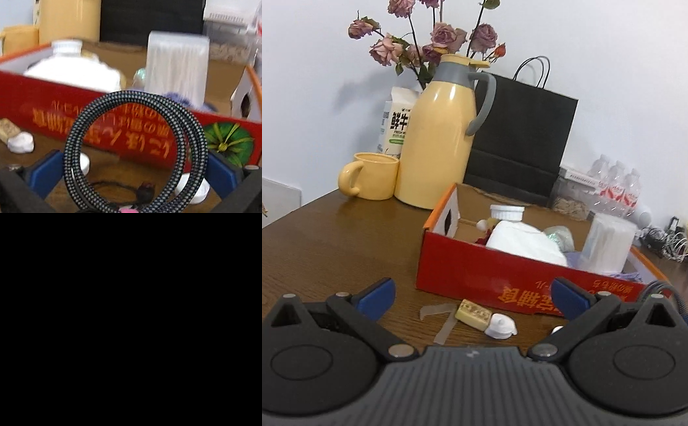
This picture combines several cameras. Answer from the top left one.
[request] Could you estimate how far point (115,152) is from the camera (cm)? Reply in plain English.
[reply] It's 25.9 centimetres away.
[request] How far off is the red box at (126,119) from whoever took this picture (cm)? Reply in plain English.
[reply] Its depth is about 23.5 centimetres.
[request] How far is point (248,75) from me, looking through this camera (cm)? Reply in plain English.
[reply] It's 35.5 centimetres away.
[request] Is point (16,92) farther from the camera than point (212,199)? Reply YES or NO.
[reply] YES.
[request] So which is further, point (26,65) or point (238,136)? Reply in plain English.
[reply] It's point (26,65).
[request] Let me know whether point (102,117) is farther from the camera than 10 centimetres. Reply YES or NO.
[reply] YES.
[request] how far is point (16,92) from point (238,136) in real life
Give it in cm. Reply in plain English.
[reply] Around 23.5 centimetres, point to point.
